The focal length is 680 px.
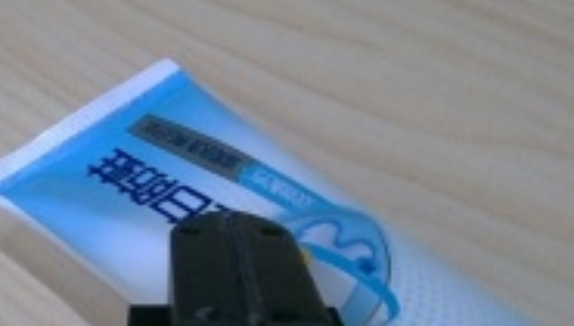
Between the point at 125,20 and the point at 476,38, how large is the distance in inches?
3.70

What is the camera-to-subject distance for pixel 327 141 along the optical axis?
16.7 cm

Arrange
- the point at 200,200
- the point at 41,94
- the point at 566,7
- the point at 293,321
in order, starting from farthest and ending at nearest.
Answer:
the point at 566,7 > the point at 41,94 > the point at 200,200 > the point at 293,321

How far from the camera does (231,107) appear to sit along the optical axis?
6.77 inches

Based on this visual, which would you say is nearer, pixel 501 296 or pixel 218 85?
pixel 501 296

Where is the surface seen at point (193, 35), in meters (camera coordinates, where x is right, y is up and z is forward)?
(-0.026, 0.035, 0.187)

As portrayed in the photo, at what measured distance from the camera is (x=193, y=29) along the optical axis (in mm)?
188

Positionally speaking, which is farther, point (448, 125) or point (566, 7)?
point (566, 7)

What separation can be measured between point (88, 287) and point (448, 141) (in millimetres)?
91

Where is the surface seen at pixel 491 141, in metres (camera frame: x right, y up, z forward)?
(0.047, 0.005, 0.170)

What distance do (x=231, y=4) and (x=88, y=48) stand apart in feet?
0.139

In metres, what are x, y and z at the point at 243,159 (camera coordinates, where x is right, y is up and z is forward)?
(-0.010, 0.001, 0.147)

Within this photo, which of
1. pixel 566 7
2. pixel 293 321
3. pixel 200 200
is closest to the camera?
pixel 293 321

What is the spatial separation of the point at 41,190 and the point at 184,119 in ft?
0.123

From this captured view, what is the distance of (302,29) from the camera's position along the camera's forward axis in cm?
19.0

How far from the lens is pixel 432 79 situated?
0.595ft

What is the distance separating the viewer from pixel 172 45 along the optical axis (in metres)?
0.184

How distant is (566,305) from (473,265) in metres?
0.019

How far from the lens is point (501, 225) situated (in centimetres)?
15.6

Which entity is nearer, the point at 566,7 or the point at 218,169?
the point at 218,169

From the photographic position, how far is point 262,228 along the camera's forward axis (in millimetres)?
101

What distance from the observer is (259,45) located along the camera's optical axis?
0.609 ft
